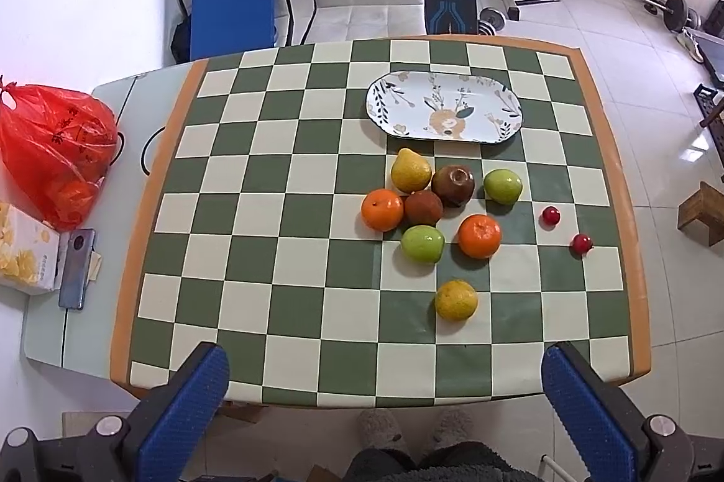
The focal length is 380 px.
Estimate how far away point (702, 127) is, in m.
1.551
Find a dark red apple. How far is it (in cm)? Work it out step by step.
Pixel: (453, 183)
Edge pixels: (440, 168), (467, 201)
Size in the image = √((467 - 440)² + (201 - 168)²) = 43 px
Actual size ≈ 6.2 cm
Depth = focal length · actual size / size in the image = 380 · 6.2 / 43 = 54.8 cm
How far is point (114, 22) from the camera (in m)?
0.752
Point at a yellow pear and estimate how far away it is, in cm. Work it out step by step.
Pixel: (411, 170)
Edge pixels: (401, 192), (420, 154)
Size in the image = √((420 - 401)² + (192 - 154)²) = 42 px
Actual size ≈ 6.2 cm
Depth = focal length · actual size / size in the image = 380 · 6.2 / 42 = 56.1 cm
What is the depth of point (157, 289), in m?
0.531
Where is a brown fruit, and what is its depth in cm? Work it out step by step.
Pixel: (422, 207)
Edge pixels: (404, 208), (443, 208)
Size in the image = 443 - 404 = 39 px
Actual size ≈ 5.5 cm
Depth = focal length · actual size / size in the image = 380 · 5.5 / 39 = 53.6 cm
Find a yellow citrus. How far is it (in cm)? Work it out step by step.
Pixel: (456, 299)
Edge pixels: (434, 301), (478, 301)
Size in the image = 478 - 434 = 44 px
Actual size ≈ 6.0 cm
Depth = focal length · actual size / size in the image = 380 · 6.0 / 44 = 51.8 cm
